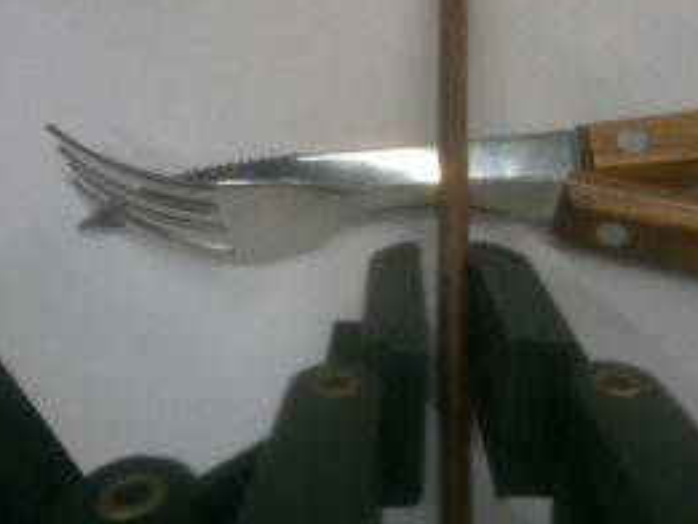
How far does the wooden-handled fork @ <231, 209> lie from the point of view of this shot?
Approximately 124 mm.

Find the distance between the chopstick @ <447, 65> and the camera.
Roughly 127 mm from the viewpoint.

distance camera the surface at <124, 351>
Looks like 120 mm.

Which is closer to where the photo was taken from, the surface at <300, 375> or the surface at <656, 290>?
That's the surface at <300, 375>.

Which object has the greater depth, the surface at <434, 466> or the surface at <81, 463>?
The surface at <81, 463> lies farther out.

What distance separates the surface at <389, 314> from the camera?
Its depth is about 78 mm.

